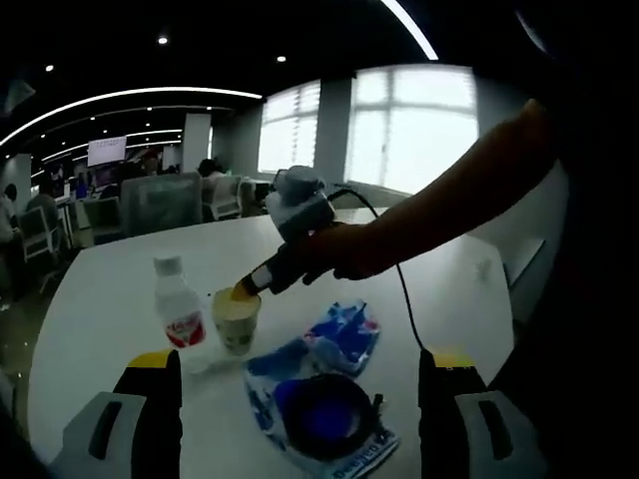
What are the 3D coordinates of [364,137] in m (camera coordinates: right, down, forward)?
(0.680, -1.475, 2.420)

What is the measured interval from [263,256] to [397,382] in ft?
1.779

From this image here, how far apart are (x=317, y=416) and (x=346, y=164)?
9.496 feet

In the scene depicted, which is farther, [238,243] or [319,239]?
[238,243]

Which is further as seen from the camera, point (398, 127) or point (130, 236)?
point (398, 127)

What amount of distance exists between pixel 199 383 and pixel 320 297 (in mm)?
322

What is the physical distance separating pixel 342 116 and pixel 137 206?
8.968ft

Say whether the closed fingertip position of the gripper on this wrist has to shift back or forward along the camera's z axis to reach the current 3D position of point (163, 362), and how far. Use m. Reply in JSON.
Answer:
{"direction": "back", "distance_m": 0.051}

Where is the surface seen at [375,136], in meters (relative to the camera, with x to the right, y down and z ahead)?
(0.793, -1.435, 2.299)

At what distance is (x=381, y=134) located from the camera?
223.5 centimetres

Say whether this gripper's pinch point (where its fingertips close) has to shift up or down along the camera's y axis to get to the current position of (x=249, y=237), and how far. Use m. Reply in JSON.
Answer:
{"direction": "up", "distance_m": 0.107}

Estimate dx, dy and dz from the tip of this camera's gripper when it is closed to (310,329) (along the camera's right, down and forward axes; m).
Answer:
(-0.002, 0.098, 0.258)

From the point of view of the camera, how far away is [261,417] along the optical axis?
0.697ft

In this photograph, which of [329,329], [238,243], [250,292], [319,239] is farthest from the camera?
[238,243]

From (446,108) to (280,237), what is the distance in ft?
7.298

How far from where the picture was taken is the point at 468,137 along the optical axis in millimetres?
1462

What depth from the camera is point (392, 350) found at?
1.084 ft

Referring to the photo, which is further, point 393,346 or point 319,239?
point 393,346

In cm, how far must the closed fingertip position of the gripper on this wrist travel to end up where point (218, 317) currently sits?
18.4

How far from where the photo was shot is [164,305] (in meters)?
0.218

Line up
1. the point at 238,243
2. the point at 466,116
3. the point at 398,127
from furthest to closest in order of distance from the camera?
the point at 398,127 → the point at 466,116 → the point at 238,243

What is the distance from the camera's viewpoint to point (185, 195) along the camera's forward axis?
3.038 ft

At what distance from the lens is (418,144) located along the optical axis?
6.298 ft

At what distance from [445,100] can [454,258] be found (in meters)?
1.990

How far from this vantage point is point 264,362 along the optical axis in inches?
11.91

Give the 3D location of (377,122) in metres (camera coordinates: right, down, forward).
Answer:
(0.819, -1.611, 2.220)

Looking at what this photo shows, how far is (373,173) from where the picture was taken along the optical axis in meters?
2.474
